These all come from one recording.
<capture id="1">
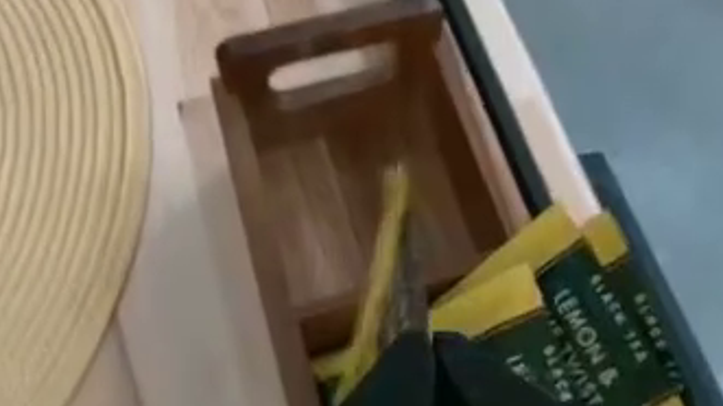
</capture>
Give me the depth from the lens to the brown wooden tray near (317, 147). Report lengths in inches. 10.5 inches
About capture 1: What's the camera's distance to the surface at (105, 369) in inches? 9.3 inches
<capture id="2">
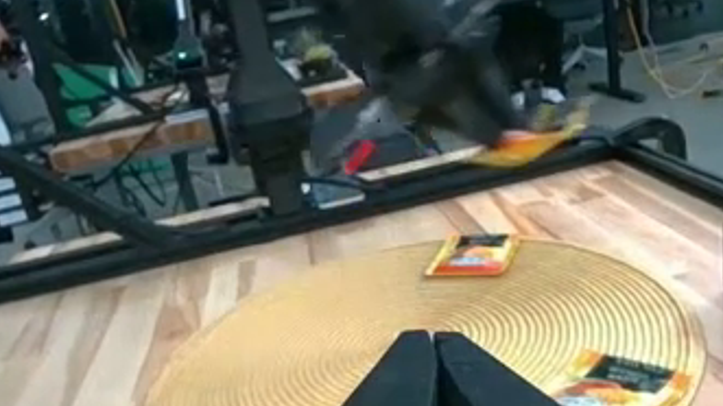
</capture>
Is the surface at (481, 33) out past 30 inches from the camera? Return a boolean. false
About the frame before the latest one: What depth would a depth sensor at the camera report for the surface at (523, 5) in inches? 51.8 inches
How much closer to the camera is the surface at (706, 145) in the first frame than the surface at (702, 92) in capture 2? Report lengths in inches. 111.2 inches
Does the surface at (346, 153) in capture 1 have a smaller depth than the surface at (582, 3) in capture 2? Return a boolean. true
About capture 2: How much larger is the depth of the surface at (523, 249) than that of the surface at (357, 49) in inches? 7.3 inches
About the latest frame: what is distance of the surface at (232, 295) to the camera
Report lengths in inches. 25.1 inches
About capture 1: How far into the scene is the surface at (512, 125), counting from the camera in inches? 10.2 inches
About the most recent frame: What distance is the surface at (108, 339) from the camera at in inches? 23.8 inches
